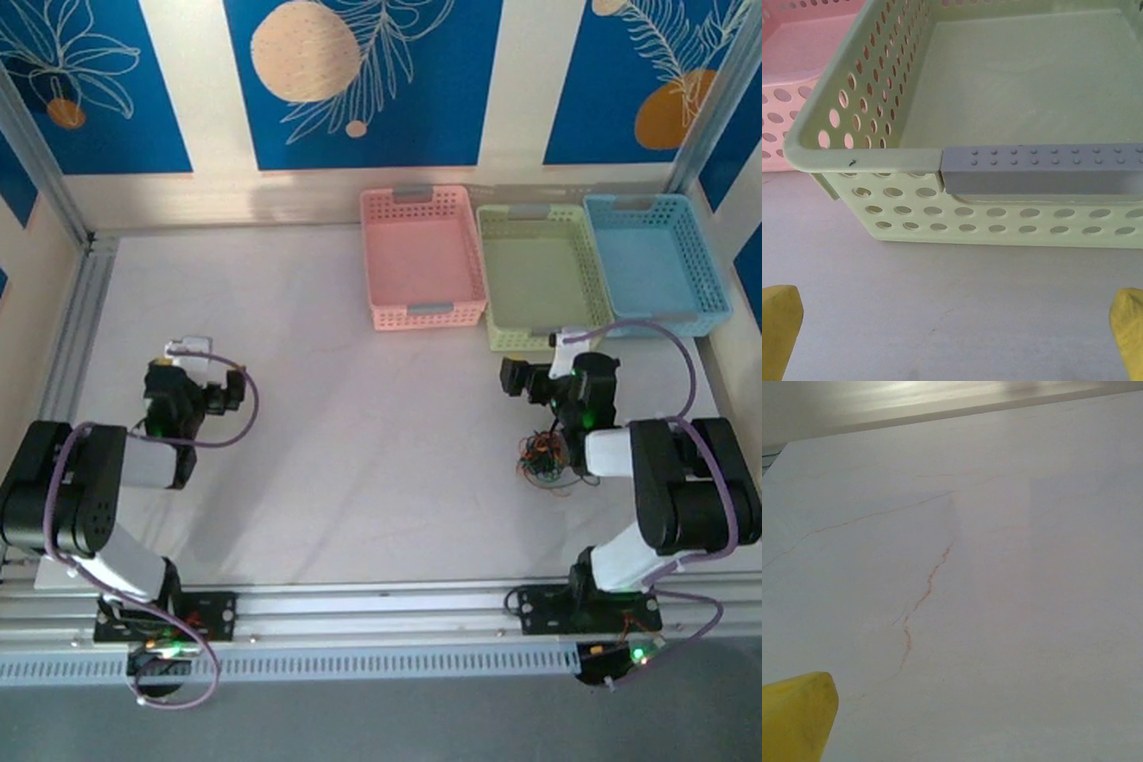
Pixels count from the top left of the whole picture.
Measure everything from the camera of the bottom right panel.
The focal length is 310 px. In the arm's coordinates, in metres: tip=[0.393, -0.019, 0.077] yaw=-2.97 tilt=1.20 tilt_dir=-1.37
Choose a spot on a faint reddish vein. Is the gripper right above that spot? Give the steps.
Faint reddish vein: pixel (928, 590)
Where the gripper would land: (1005, 743)
Gap right in the image ≈ -0.045 m
Gap up in the image ≈ 0.091 m
Image right, in the arm's axes = (cos(yaw), sin(yaw)) = (cos(-2.97), sin(-2.97)) = (-0.985, -0.171)
Image up, in the arm's axes = (-sin(yaw), cos(yaw)) = (0.171, -0.985)
Move = gap right · image right + gap up · image up = -0.045 · (-0.985, -0.171) + 0.091 · (0.171, -0.985) = (0.060, -0.082) m
Goal = tip + move = (0.393, -0.019) + (0.060, -0.082) = (0.453, -0.101) m
Length of the move = √(0.060² + (-0.082)²) = 0.102 m
Lined up (within 0.02 m)? 0.102 ≥ 0.02, so no
